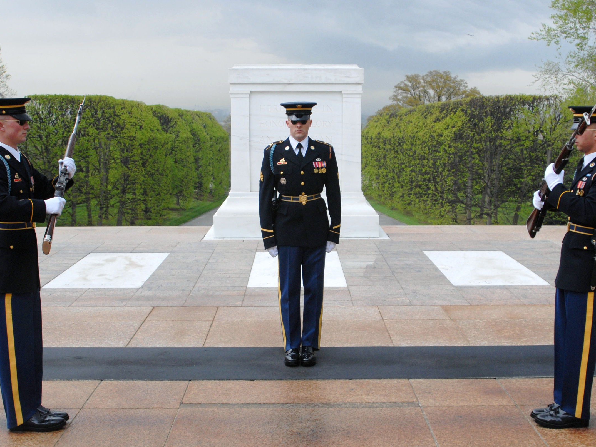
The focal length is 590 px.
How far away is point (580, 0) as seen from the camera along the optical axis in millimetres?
15177

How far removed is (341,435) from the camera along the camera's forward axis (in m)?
2.63

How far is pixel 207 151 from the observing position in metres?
25.5

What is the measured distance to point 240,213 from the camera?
23.9 ft

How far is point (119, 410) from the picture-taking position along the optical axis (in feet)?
9.45

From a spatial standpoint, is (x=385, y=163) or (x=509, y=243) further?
(x=385, y=163)

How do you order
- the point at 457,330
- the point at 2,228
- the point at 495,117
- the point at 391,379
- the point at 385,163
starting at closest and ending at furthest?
1. the point at 2,228
2. the point at 391,379
3. the point at 457,330
4. the point at 495,117
5. the point at 385,163

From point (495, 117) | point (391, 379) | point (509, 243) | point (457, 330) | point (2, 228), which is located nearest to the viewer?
point (2, 228)

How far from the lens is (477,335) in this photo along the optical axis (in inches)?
154

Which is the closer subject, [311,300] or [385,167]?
[311,300]

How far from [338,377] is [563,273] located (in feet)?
4.25

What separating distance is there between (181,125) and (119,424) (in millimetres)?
20583

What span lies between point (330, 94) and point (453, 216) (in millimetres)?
12085

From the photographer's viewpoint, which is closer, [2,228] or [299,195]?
[2,228]

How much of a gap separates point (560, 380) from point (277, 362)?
1.53 m

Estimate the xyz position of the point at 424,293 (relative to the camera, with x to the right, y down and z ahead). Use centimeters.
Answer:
(106, 59, 494)

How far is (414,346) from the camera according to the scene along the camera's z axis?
3726 mm

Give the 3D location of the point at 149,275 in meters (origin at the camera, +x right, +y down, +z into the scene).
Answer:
(-1.40, 0.49, 5.55)

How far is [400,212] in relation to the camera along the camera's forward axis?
22.3 metres

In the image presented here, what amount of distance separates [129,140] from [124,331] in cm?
1551

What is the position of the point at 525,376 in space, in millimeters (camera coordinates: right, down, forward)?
(1254, 843, 3237)

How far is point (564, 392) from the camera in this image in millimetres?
2702

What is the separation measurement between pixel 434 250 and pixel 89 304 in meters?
3.69
